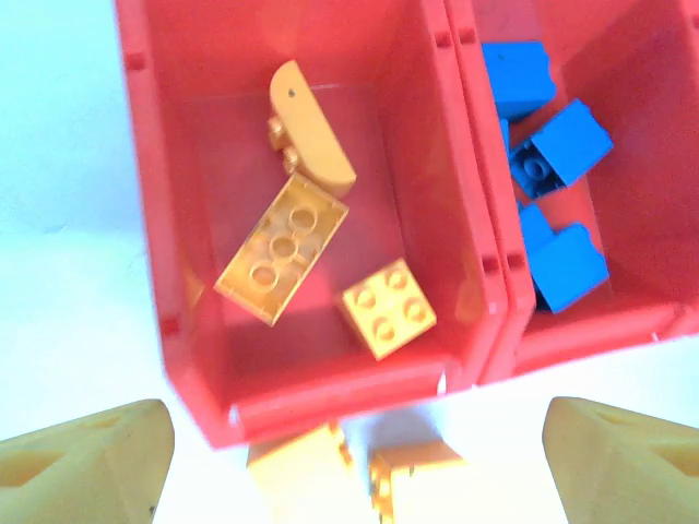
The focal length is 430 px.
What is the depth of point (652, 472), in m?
0.06
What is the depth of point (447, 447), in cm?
21.9
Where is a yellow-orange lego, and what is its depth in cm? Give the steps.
Position in the image: (299, 128)
Edges: (272, 81), (331, 193)
Apparent size = sqrt((331 - 272)**2 + (193 - 81)**2) = 127 px
True size ~ 5.8 cm
Depth = focal length * true size / apparent size = 430 * 5.8 / 127 = 19.6 cm
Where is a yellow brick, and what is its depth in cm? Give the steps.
Position in the image: (307, 479)
Edges: (265, 498), (356, 472)
Apparent size = sqrt((356 - 265)**2 + (498 - 472)**2) = 95 px
True size ~ 4.0 cm
Depth = focal length * true size / apparent size = 430 * 4.0 / 95 = 18.1 cm
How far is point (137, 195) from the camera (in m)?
0.21
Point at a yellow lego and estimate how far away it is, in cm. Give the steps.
Position in the image: (297, 226)
Edges: (242, 306), (320, 190)
Apparent size = sqrt((320 - 242)**2 + (306 - 190)**2) = 140 px
True size ~ 6.4 cm
Depth = focal length * true size / apparent size = 430 * 6.4 / 140 = 19.7 cm
